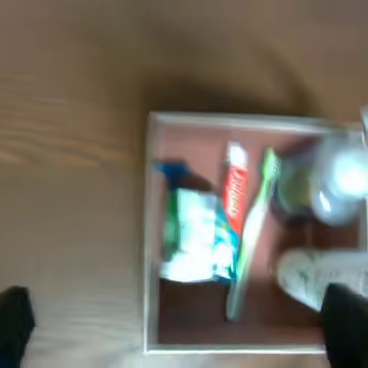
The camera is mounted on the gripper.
Seen from the camera, the spot at pixel <73, 108> lies at a depth of 357 mm.
Seen from the camera, the spot at pixel <274, 245> lies at a depth of 374 mm.
Seen from the camera, the spot at pixel <85, 109> lies at a depth of 359 mm.
Seen from the camera, the spot at pixel <347, 271> lies at a depth of 248 mm.
Seen from the camera, the spot at pixel <173, 189> lies at a depth of 317 mm.
